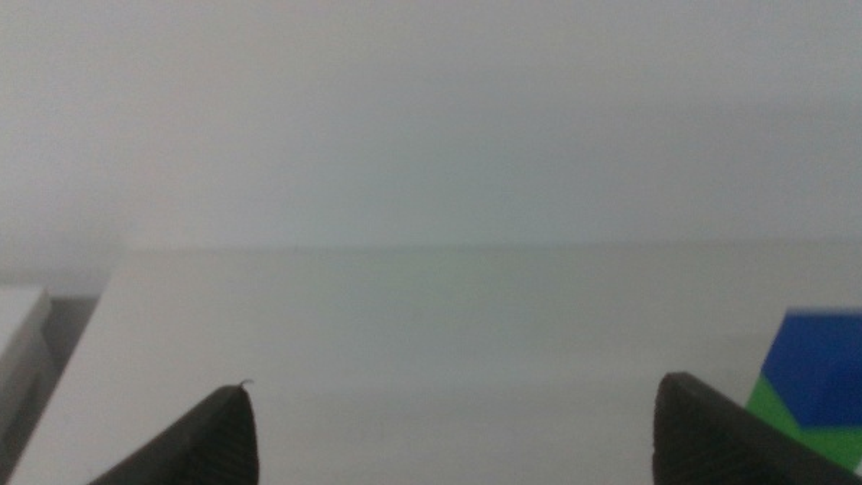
the blue cube at (829, 365) from gripper fingertips:
13 inches
